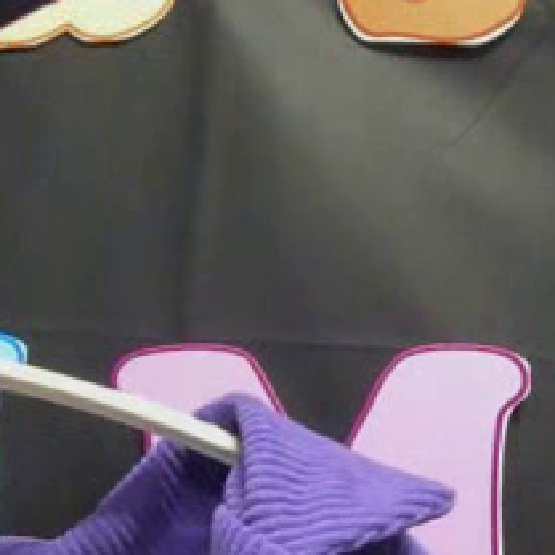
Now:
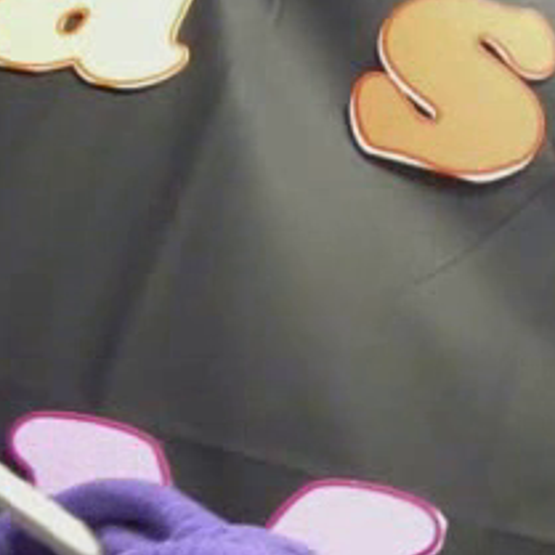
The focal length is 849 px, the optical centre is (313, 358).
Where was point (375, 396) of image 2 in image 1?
[435, 263]
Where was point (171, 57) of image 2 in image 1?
[157, 0]
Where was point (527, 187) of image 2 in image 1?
[524, 39]
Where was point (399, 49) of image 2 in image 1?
out of view
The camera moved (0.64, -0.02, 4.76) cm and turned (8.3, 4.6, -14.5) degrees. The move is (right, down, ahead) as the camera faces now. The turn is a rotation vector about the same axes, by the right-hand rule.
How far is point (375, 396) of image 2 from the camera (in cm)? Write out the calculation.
Match in image 1: (435, 263)
Lens distortion: too large to triangulate
Depth ≈ 67.5 cm
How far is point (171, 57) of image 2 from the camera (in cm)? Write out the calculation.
Match in image 1: (157, 0)
Lens distortion: too large to triangulate
Depth ≈ 75.4 cm
